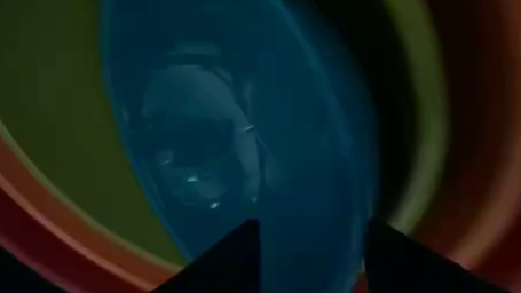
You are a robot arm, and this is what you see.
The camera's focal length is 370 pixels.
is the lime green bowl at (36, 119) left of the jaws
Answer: Yes.
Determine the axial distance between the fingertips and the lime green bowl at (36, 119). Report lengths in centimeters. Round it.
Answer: 6 centimeters.
